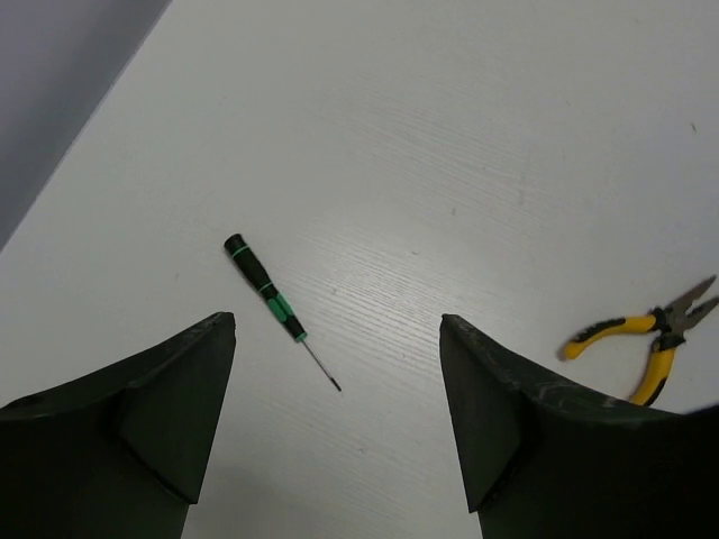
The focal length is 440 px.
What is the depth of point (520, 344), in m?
0.358
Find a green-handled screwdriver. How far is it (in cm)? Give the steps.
Location: (238, 249)
Edge pixels: (230, 238), (339, 391)
Size in pixels = √((339 − 230)² + (391 − 238)²) = 188 px
Real size ≈ 14.7 cm
Depth = focal length × real size / size in pixels = 440 × 14.7 / 188 = 34.4 cm
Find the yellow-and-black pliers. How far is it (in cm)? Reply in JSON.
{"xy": [672, 319], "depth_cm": 36.0}
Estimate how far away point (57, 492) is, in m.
0.064
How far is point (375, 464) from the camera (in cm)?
33.0
